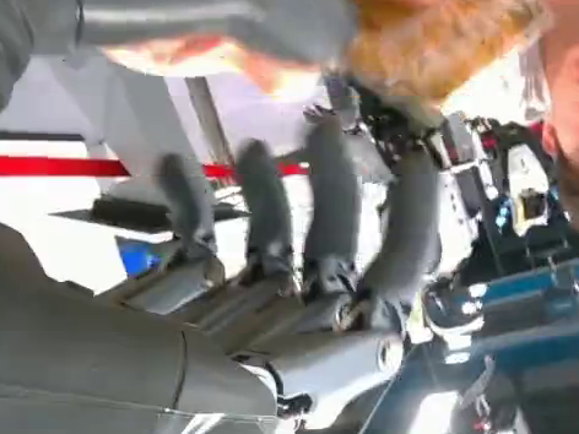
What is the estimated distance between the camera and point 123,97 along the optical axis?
4.727ft

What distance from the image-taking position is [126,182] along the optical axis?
1448mm

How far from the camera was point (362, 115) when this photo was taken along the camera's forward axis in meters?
1.987

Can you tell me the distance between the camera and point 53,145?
366.6 centimetres

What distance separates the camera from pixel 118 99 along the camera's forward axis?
4.752 ft

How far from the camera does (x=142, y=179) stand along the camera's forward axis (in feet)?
4.743

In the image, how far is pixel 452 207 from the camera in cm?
200.0

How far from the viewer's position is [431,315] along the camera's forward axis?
2.061 metres

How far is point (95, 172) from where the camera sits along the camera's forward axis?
1.373 m
